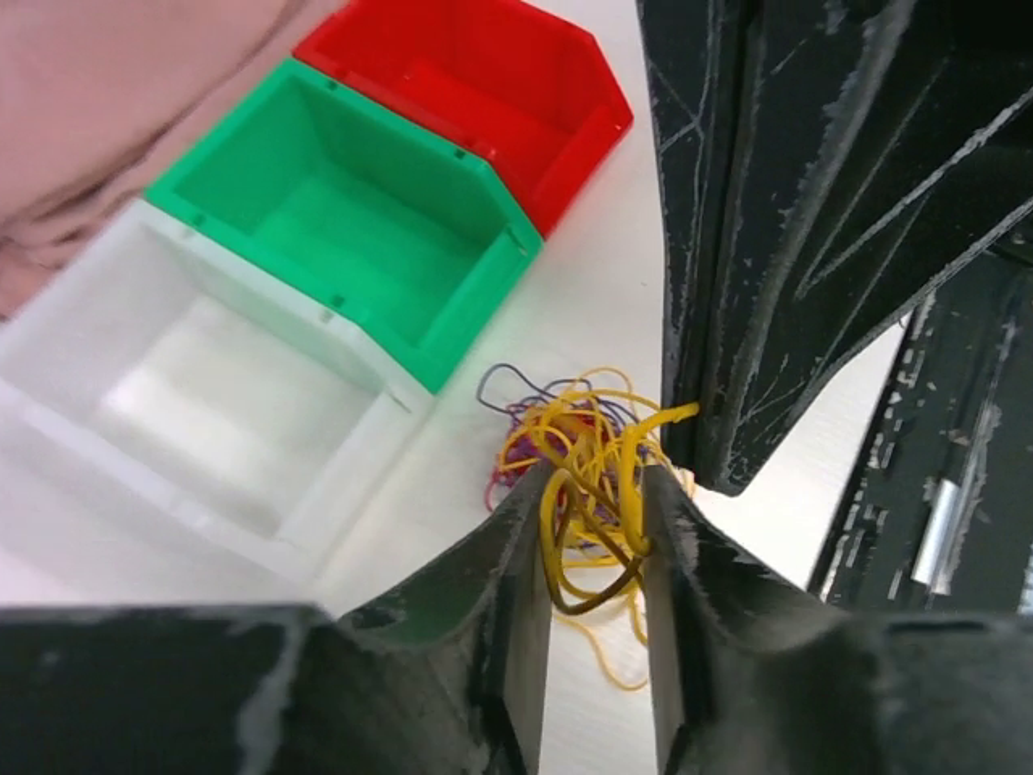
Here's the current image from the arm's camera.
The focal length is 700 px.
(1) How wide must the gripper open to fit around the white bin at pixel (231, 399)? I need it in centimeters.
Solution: 11.9 cm
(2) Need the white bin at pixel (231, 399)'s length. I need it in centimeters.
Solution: 18.4 cm
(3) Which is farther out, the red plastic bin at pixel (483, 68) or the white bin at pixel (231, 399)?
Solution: The red plastic bin
